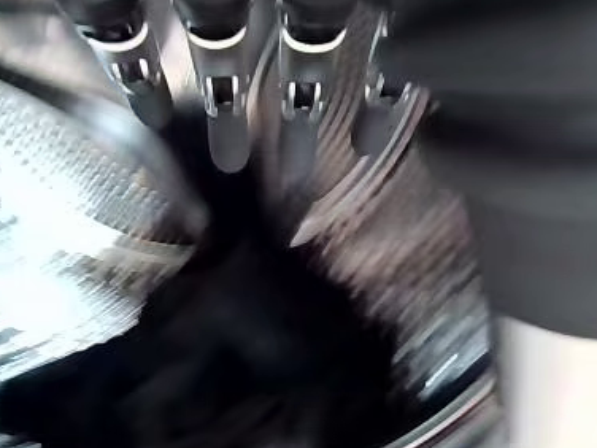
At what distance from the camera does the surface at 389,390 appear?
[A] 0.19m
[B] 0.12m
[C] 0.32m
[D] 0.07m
[B] 0.12m
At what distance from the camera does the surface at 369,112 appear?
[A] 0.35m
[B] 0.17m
[B] 0.17m
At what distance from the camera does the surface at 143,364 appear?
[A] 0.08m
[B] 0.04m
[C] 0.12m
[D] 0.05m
[C] 0.12m
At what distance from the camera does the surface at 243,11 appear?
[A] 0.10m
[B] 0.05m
[A] 0.10m
